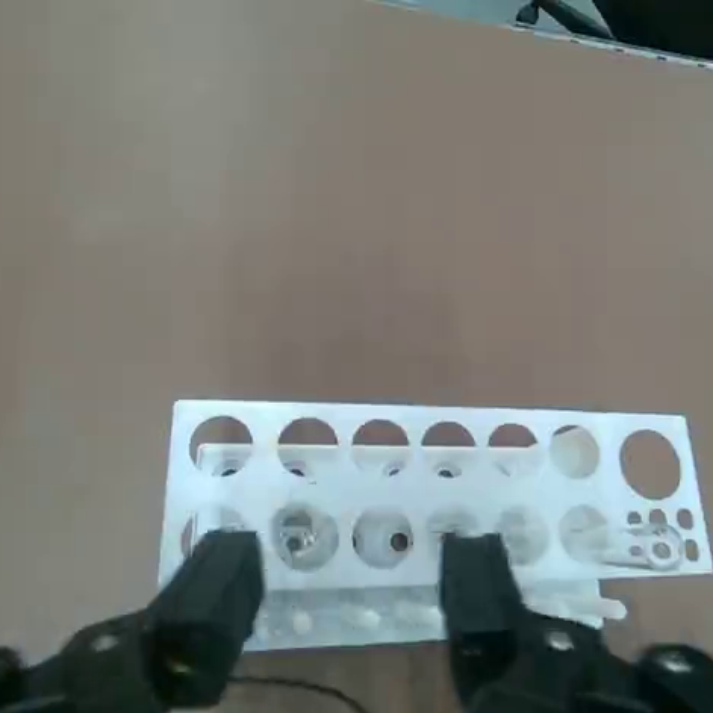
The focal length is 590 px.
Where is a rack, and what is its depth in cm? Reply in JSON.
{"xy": [435, 454], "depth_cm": 23.7}
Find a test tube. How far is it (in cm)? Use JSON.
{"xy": [297, 533], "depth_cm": 21.3}
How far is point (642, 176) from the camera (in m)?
0.43
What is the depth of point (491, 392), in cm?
35.4
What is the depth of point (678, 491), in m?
0.25
